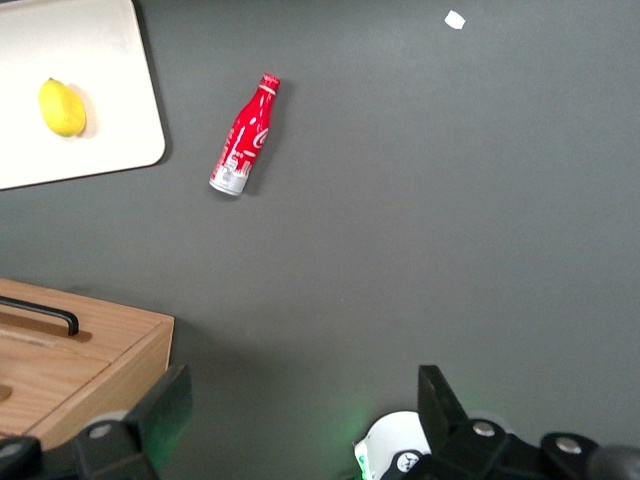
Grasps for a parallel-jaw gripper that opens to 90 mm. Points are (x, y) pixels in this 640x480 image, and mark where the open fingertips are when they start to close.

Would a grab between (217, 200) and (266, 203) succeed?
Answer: No

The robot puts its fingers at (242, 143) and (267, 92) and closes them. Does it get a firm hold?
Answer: No

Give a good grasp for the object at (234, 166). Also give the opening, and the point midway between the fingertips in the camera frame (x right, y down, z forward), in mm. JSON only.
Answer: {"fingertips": [[228, 125], [271, 145]], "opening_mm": 71, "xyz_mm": [-114, -161, 591]}

